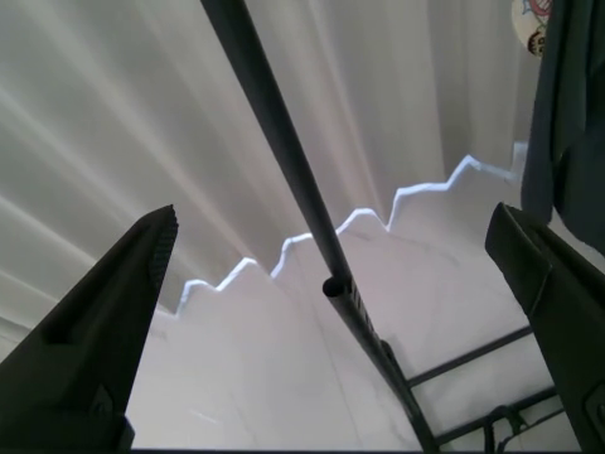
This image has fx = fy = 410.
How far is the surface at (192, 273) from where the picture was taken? I'd estimate 133.7cm.
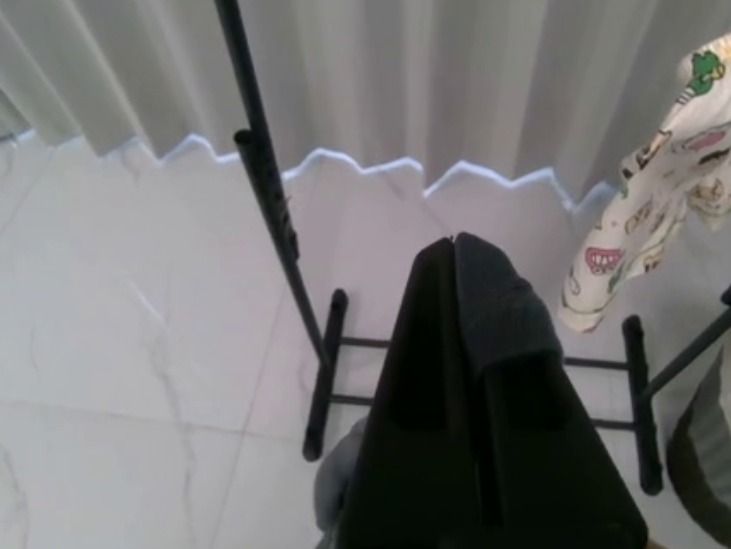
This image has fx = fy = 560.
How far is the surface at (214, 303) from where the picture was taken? I'd estimate 139.0cm.
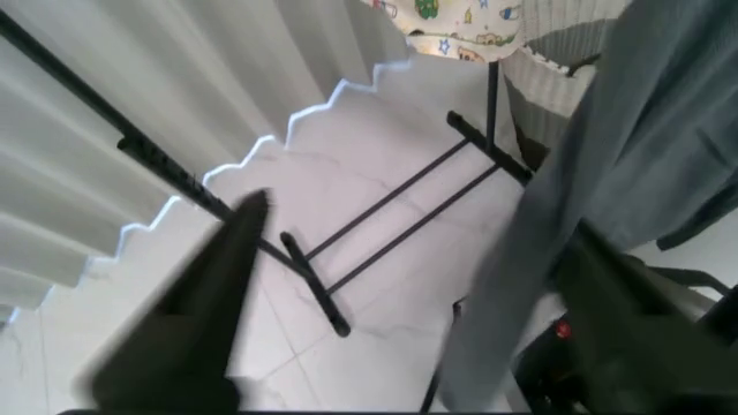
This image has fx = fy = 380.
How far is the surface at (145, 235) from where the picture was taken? I'd estimate 141.0cm.
